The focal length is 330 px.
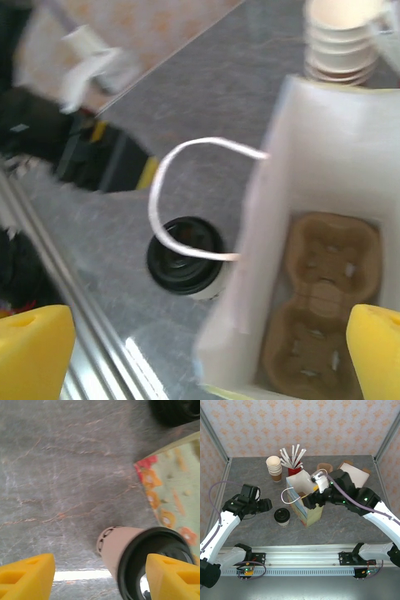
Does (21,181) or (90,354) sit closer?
(90,354)

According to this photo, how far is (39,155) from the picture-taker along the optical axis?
28.0 cm

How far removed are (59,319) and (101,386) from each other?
1.333 ft

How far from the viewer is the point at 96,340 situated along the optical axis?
45.3 centimetres

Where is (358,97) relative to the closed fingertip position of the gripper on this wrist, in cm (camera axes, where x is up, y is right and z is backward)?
(10.6, 10.7, -12.7)

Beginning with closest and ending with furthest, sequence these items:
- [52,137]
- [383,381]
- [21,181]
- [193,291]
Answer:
[383,381]
[52,137]
[193,291]
[21,181]

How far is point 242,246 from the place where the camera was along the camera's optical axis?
7.30 inches

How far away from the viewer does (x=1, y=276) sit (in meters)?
0.419

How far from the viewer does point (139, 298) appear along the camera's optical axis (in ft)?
1.529

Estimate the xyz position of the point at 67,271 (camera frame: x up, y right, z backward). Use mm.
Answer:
(-112, -210, -519)

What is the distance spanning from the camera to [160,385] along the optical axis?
0.405m

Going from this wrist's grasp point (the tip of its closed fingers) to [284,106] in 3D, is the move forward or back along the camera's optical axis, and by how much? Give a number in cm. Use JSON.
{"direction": "forward", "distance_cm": 13.4}

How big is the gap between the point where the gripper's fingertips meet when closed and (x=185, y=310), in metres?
0.366

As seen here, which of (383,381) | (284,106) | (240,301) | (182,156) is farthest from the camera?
(182,156)

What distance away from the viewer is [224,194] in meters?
0.510

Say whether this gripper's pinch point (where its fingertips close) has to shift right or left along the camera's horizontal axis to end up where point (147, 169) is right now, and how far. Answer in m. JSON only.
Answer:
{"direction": "left", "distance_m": 0.052}

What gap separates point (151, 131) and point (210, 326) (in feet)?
1.632

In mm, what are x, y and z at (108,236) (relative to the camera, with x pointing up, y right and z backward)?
(-58, -147, -530)

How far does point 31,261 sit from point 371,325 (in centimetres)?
51.7

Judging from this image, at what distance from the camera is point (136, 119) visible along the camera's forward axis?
2.115 feet

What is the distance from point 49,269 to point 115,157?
334mm

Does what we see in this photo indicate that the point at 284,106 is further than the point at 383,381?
Yes

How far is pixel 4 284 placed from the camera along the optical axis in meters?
0.430

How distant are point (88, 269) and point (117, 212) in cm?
10.1

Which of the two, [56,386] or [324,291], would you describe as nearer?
[56,386]

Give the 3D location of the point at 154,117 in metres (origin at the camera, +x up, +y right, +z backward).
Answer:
(0.161, -0.088, -0.634)

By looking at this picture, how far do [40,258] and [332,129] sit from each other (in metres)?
0.489
